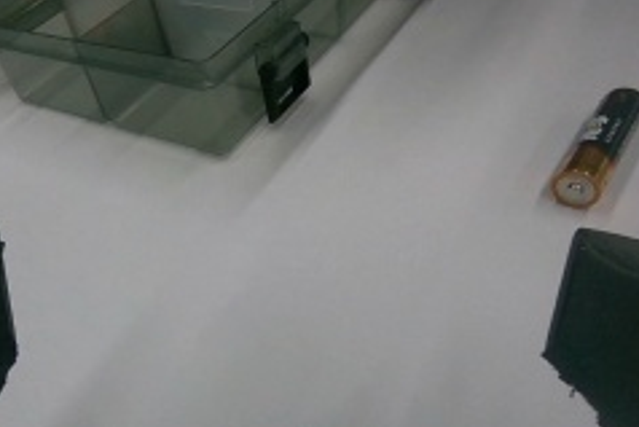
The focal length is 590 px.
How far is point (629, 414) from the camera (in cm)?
7.5
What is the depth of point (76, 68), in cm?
23.8
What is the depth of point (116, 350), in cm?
17.6
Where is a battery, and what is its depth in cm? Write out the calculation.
Pixel: (581, 178)
Endpoints: (579, 136), (619, 157)
Apparent span = sqrt((619 - 579)**2 + (157 - 136)**2) = 45 px
Actual span ~ 1.3 cm
Distance from the camera = focal length * actual span / apparent span = 590 * 1.3 / 45 = 17.0 cm
